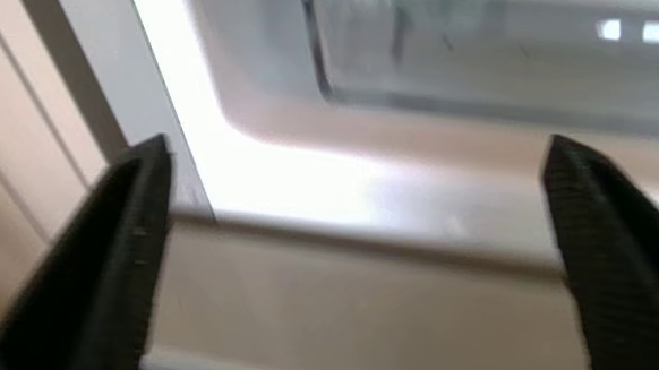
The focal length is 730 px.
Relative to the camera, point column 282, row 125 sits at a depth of 10.3 in.
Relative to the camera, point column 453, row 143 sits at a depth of 10.1 in.
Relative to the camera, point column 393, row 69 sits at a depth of 10.1 in.
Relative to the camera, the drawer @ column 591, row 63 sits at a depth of 9.9 in.
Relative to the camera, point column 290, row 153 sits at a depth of 10.4 in.
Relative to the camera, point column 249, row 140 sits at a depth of 10.4 in.
